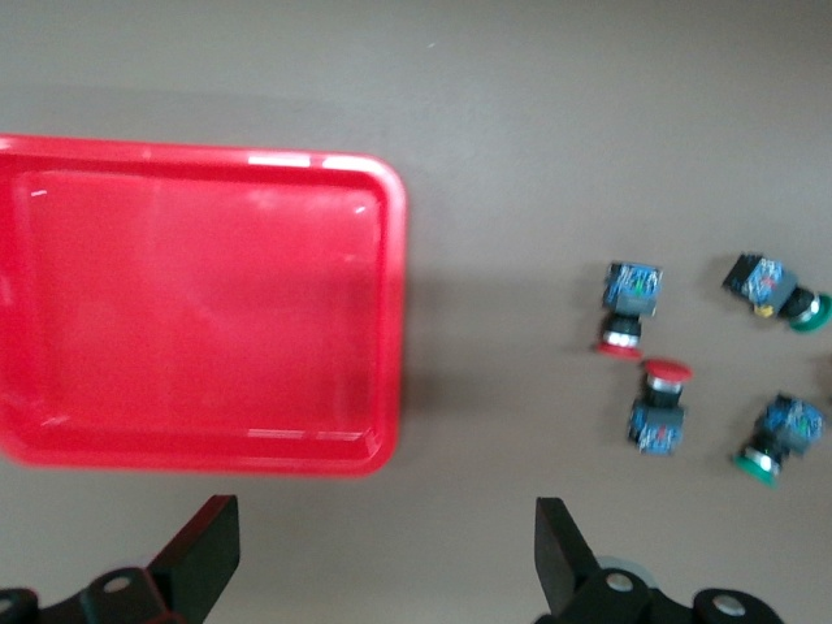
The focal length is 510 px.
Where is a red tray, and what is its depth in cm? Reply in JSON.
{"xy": [196, 299], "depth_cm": 42.2}
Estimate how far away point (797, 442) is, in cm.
43.7
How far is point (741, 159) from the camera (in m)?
0.416
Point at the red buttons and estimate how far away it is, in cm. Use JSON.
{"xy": [627, 306], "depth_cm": 41.0}
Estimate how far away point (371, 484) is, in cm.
46.1
